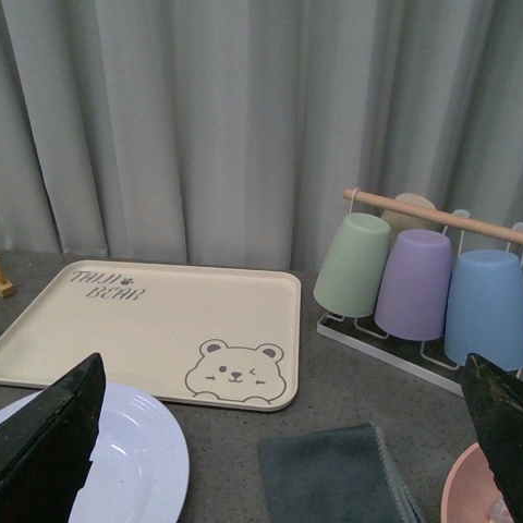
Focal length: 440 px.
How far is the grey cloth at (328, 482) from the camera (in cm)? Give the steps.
Real size ≈ 12.3 cm
Opposite edges: (264, 492), (399, 472)
Size in the image = √((399 - 264)² + (492 - 472)²) = 136 px
Distance from the camera = focal length × real size / size in the image = 440 × 12.3 / 136 = 39.8 cm
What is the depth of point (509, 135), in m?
0.584
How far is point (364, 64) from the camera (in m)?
0.558
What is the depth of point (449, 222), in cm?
47.9
